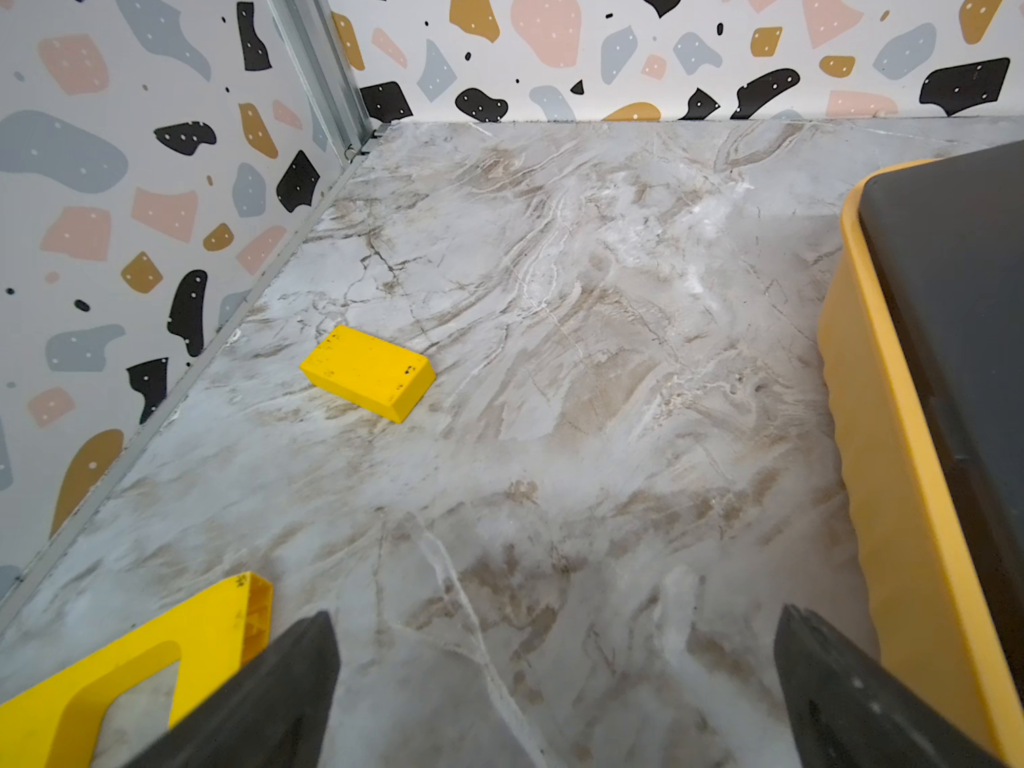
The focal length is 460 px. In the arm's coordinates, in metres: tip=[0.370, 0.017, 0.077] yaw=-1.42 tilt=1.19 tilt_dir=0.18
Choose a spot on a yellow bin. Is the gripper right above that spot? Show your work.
Yellow bin: at (940, 650)
Going straight down, the gripper lands at: (573, 696)
Offset right in the image: about 0.087 m
Offset up in the image: about -0.001 m
Image right, in the arm's axes = (cos(yaw), sin(yaw)) = (cos(-1.42), sin(-1.42)) = (0.150, -0.989)
Image up, in the arm's axes = (-sin(yaw), cos(yaw)) = (0.989, 0.150)
Move = offset right * image right + offset up * image up = 0.087 * (0.150, -0.989) + (-0.001) * (0.989, 0.150) = (0.012, -0.086) m
Target = tip + move = (0.370, 0.017) + (0.012, -0.086) = (0.382, -0.069) m
Distance to move = sqrt(0.012^2 + (-0.086)^2) = 0.087 m
Lined up (within 0.02 m)? 0.087 >= 0.02, so no
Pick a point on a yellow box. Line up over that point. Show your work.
Yellow box: at (357, 368)
Going straight down, the gripper lands at: (573, 696)
Offset right in the image: about -0.102 m
Offset up in the image: about 0.129 m
Image right, in the arm's axes = (cos(yaw), sin(yaw)) = (cos(-1.42), sin(-1.42)) = (0.150, -0.989)
Image up, in the arm's axes = (-sin(yaw), cos(yaw)) = (0.989, 0.150)
Move = offset right * image right + offset up * image up = -0.102 * (0.150, -0.989) + 0.129 * (0.989, 0.150) = (0.112, 0.120) m
Target = tip + move = (0.370, 0.017) + (0.112, 0.120) = (0.482, 0.137) m
Distance to move = sqrt(0.112^2 + 0.120^2) = 0.164 m
Already lined up (within 0.02 m)? 0.164 >= 0.02, so no
